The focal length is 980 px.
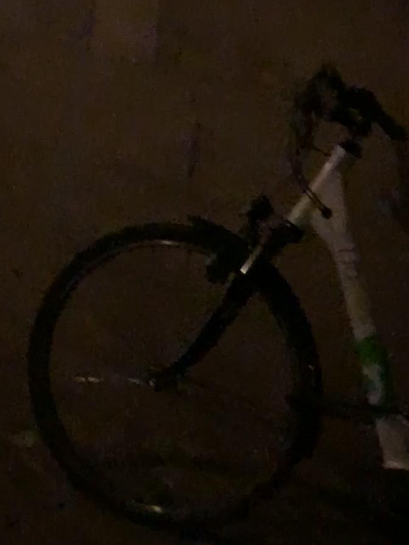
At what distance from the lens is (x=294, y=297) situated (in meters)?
2.46

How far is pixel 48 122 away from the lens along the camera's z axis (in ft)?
9.49

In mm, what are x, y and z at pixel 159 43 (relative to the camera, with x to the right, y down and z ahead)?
(-119, -614, 2629)

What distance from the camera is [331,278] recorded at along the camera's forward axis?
2514 millimetres

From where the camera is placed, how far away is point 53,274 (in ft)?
9.80

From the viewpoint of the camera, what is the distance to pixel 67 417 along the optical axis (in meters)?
2.73

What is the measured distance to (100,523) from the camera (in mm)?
2255

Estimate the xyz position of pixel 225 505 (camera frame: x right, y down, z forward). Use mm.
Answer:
(49, 561, 2370)

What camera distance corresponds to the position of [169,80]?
2.63 metres

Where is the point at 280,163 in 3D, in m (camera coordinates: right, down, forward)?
(0.19, -0.28, 2.49)

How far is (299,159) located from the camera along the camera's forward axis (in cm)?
239

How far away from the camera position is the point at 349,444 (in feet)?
8.22
